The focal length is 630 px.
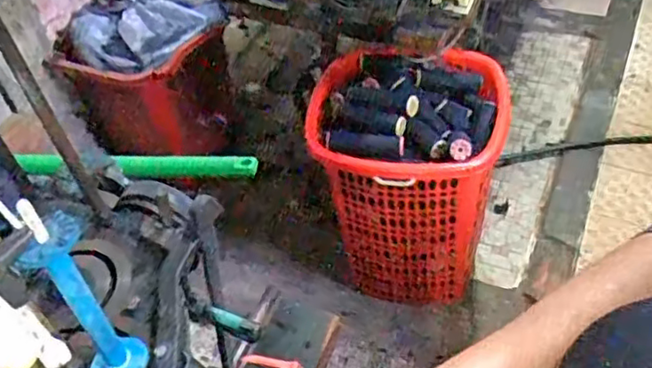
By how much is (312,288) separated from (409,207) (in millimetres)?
375

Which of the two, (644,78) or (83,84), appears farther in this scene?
(644,78)

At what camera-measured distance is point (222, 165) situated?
87.5cm

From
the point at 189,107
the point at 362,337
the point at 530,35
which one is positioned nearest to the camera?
the point at 362,337

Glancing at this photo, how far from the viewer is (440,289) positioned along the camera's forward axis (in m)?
1.485

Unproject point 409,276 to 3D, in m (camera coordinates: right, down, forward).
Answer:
(0.193, 0.212, 1.466)

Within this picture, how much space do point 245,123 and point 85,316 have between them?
1.270 meters

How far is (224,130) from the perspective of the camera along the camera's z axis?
1692 mm

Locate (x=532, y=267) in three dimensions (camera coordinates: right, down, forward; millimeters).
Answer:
(515, 207, 1574)

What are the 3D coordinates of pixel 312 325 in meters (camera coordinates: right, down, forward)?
(-0.032, 0.333, 1.499)

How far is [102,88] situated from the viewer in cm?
156.6

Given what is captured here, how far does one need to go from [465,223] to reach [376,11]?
485 mm

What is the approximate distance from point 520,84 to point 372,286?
847 millimetres

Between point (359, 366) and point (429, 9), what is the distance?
793 mm

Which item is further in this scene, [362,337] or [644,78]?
[644,78]

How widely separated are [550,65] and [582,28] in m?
0.213

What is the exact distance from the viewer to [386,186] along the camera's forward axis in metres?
1.237

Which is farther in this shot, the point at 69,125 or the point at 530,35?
the point at 530,35

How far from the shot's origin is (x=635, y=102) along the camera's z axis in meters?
1.783

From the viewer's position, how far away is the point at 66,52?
4.956ft

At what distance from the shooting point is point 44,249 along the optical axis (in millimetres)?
423

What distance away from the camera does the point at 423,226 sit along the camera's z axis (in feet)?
4.373

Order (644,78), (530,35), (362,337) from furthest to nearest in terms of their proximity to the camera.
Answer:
(530,35)
(644,78)
(362,337)
